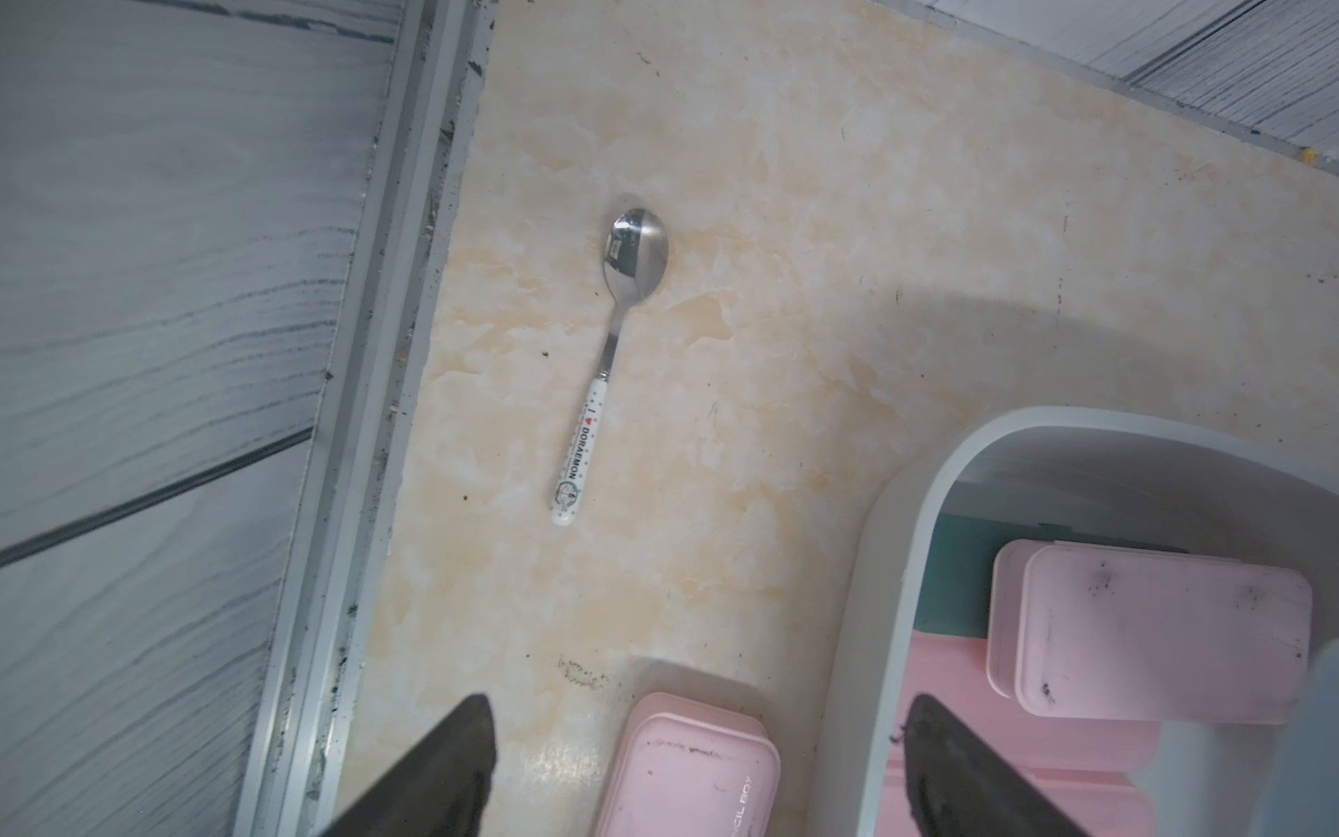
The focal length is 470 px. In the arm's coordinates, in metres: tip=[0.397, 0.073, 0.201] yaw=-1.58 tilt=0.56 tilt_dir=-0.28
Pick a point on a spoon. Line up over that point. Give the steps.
Spoon: at (615, 347)
Going straight down, the gripper lands at: (634, 552)
Offset right in the image ~ -0.012 m
Offset up in the image ~ 0.116 m
Image right, in the arm's axes = (cos(yaw), sin(yaw)) = (cos(-1.58), sin(-1.58)) = (-0.009, -1.000)
Image up, in the arm's axes = (-sin(yaw), cos(yaw)) = (1.000, -0.009)
Move = offset right * image right + offset up * image up = -0.012 * (-0.009, -1.000) + 0.116 * (1.000, -0.009) = (0.116, 0.011) m
Goal = tip + move = (0.397, 0.073) + (0.116, 0.011) = (0.513, 0.084) m
Distance to move = sqrt(0.116**2 + 0.011**2) = 0.117 m
Lined up to begin with (within 0.02 m)? 0.117 >= 0.02, so no
